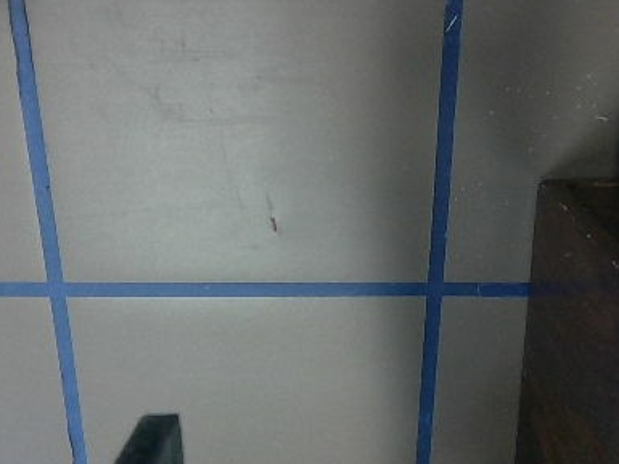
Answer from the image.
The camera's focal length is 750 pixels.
**Please estimate how far the dark cabinet at (x=582, y=368) lies from the surface at (x=438, y=301). Use a full sentence.**
The Euclidean distance from the dark cabinet at (x=582, y=368) to the surface at (x=438, y=301) measures 121 mm.

**What's the depth to the surface at (x=357, y=386)? Use a full sentence.**
The camera is separated from the surface at (x=357, y=386) by 504 mm.

**distance camera the surface at (x=344, y=413)
Use a full sentence.**
In this image, the depth of the surface at (x=344, y=413) is roughly 513 mm.

**What distance is there between the surface at (x=422, y=431) and the surface at (x=39, y=374)? Use a full sentence.**
The distance separating the surface at (x=422, y=431) and the surface at (x=39, y=374) is roughly 260 mm.

**What depth does the camera see the dark cabinet at (x=582, y=368) at? Use a full sentence.**
The dark cabinet at (x=582, y=368) sits 378 mm from the camera.

**Give the depth of the surface at (x=438, y=301) relative to the camera. Use a full sentence.**
Measured from the camera, the surface at (x=438, y=301) is 481 mm away.

**What depth does the camera see the surface at (x=545, y=76) at? Use a full sentence.**
The surface at (x=545, y=76) appears at a camera distance of 429 mm.

